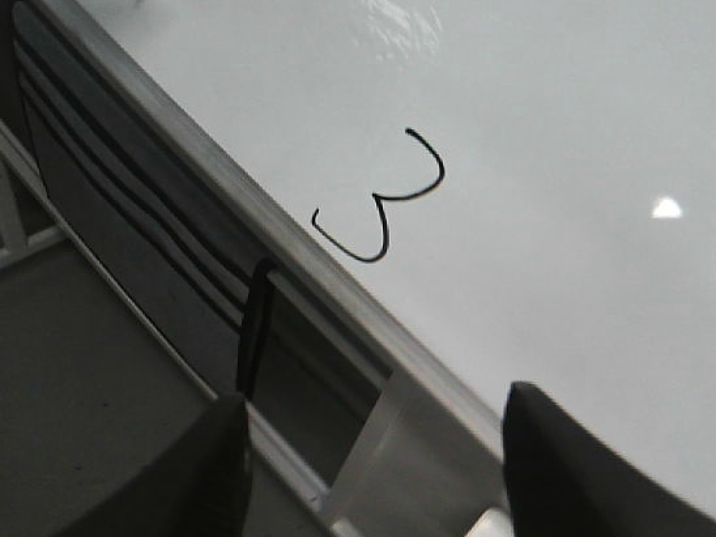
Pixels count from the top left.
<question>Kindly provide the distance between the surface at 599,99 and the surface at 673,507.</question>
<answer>10.6 in.</answer>
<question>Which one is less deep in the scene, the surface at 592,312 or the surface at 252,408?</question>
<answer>The surface at 592,312.</answer>
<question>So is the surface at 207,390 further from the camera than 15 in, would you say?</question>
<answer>Yep.</answer>
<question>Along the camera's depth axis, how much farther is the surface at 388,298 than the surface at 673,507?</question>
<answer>11.7 in.</answer>
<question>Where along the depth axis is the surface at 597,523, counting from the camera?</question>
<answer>2.9 in.</answer>
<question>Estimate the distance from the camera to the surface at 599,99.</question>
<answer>12.1 in.</answer>
